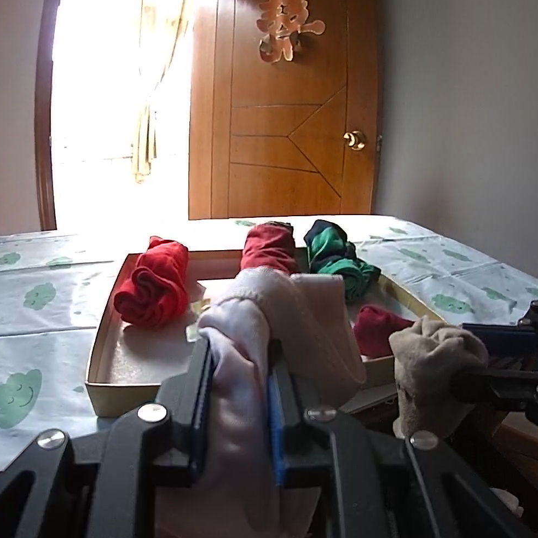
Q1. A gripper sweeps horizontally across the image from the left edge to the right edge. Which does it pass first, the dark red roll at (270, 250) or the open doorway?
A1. the open doorway

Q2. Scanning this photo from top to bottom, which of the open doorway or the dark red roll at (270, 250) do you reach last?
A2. the dark red roll

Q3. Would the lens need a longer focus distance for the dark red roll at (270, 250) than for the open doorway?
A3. no

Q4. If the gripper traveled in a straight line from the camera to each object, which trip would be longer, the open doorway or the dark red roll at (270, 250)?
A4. the open doorway

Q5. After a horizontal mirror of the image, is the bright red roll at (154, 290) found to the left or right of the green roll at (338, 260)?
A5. right

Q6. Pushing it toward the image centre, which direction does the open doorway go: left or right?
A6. right

